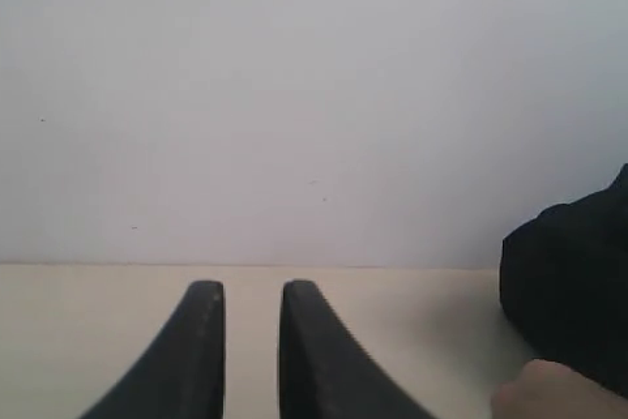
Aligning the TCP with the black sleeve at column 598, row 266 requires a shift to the right.
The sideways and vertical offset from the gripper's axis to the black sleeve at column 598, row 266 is 10in right and 6in down.
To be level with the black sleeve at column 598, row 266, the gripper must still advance 12in.
